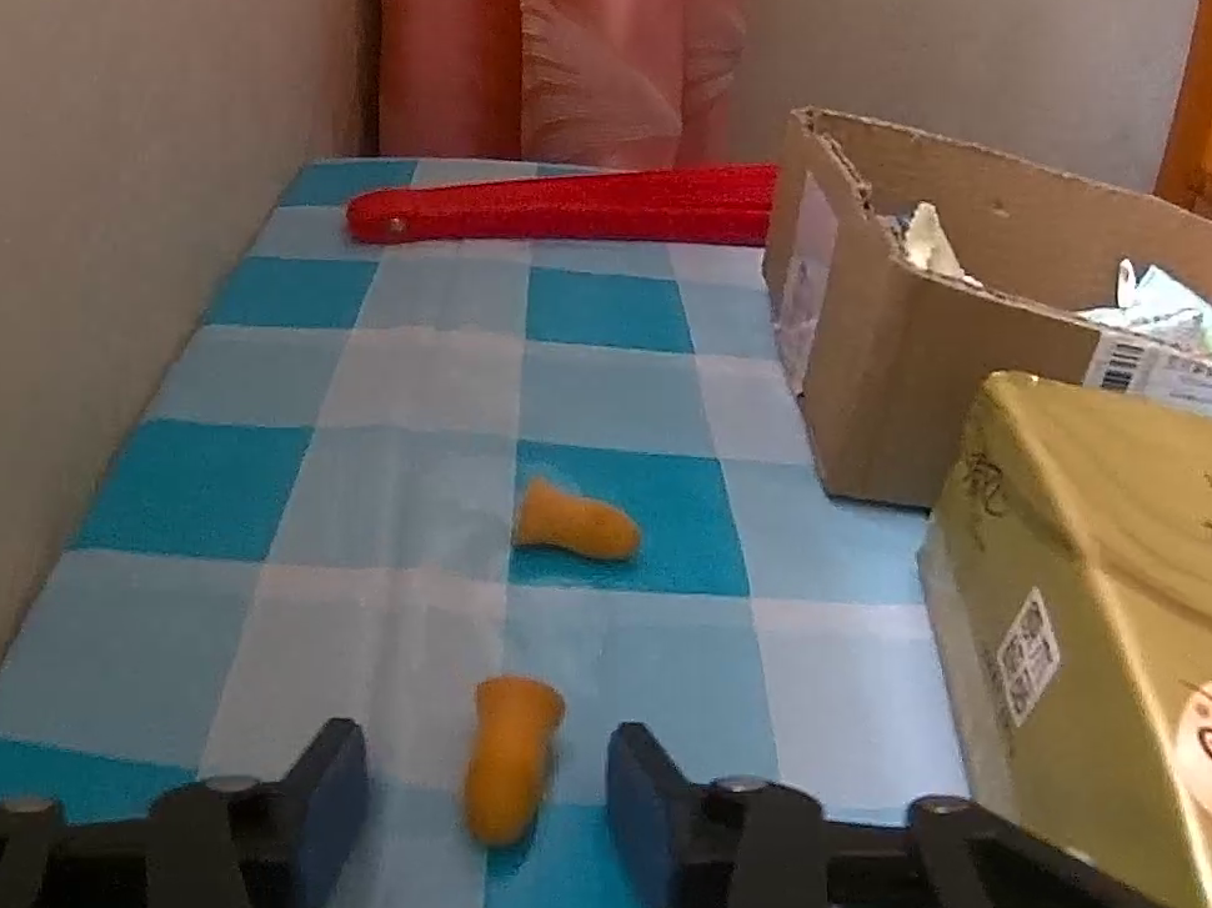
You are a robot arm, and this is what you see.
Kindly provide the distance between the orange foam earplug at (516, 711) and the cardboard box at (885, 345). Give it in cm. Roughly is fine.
12 cm

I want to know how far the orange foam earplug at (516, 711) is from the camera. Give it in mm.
160 mm

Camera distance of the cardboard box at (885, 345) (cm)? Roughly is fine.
20 cm

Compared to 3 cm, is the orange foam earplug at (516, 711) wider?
Nope

